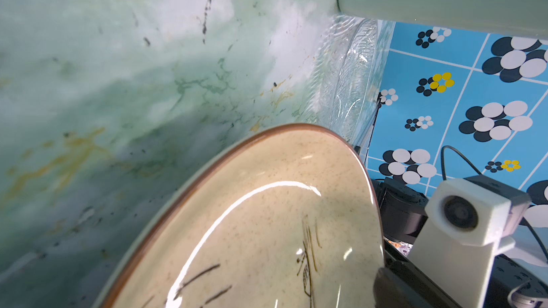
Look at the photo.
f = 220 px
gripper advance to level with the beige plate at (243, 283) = 1.3 centimeters
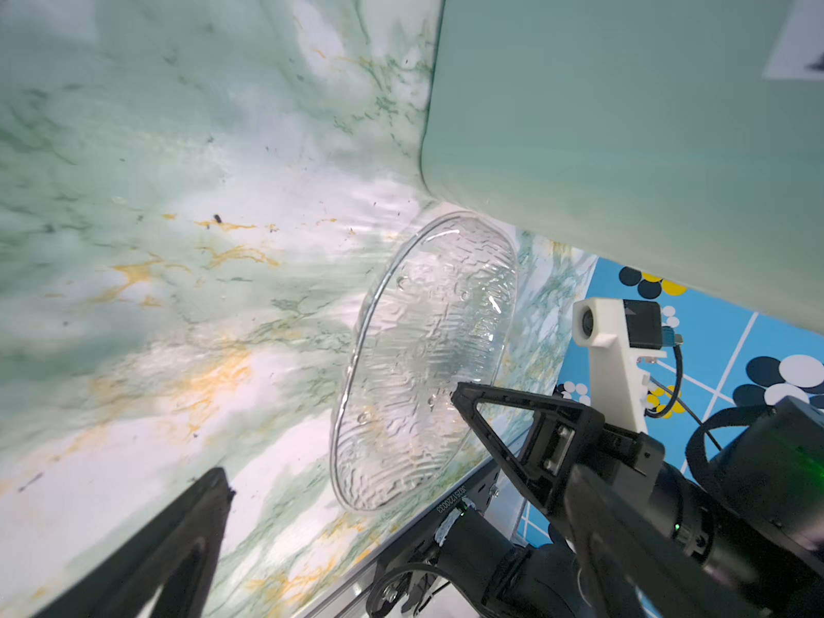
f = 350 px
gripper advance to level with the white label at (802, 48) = 3.2 centimeters
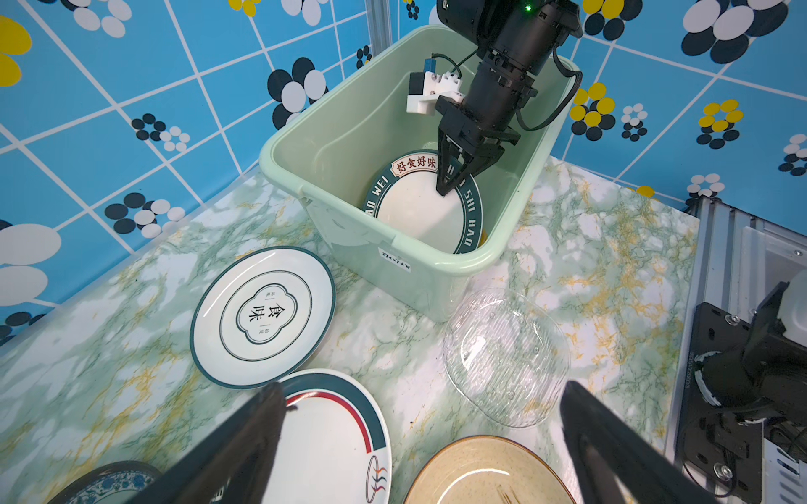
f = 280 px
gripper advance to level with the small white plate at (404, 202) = 30.8 centimeters
